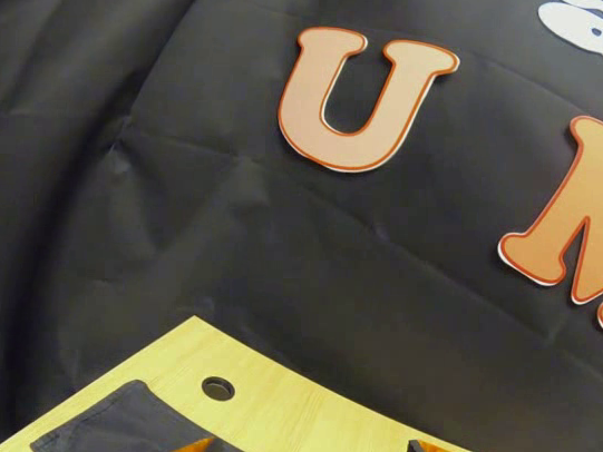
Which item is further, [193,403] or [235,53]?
[235,53]

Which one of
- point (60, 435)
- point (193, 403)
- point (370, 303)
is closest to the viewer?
point (60, 435)

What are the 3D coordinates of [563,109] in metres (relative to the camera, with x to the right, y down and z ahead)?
(0.399, -0.239, 0.427)

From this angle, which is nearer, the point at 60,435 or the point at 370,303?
the point at 60,435

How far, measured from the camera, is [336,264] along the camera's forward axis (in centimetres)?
65.6

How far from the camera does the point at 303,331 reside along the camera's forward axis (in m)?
0.701

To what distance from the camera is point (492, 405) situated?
1.766 feet

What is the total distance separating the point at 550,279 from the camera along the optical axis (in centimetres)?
46.5

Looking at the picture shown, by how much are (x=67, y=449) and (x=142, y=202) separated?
1.949 ft

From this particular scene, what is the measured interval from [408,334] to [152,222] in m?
0.609

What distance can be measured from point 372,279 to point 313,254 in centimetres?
12.7

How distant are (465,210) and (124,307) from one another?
31.05 inches

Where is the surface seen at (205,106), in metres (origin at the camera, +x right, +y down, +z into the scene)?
(-0.193, -0.286, 0.679)

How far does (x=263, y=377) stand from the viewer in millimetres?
616

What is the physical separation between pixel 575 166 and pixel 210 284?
763 millimetres

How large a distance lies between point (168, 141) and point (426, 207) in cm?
52.7

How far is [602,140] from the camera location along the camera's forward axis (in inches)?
15.63

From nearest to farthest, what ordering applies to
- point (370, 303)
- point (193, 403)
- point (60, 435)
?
point (60, 435) < point (193, 403) < point (370, 303)

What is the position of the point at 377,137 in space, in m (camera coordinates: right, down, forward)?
(0.126, -0.178, 0.592)

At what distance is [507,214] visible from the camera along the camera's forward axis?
1.620 ft

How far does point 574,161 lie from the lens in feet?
1.402

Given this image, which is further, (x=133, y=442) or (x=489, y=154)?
(x=489, y=154)

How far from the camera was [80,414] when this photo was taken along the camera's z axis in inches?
13.74
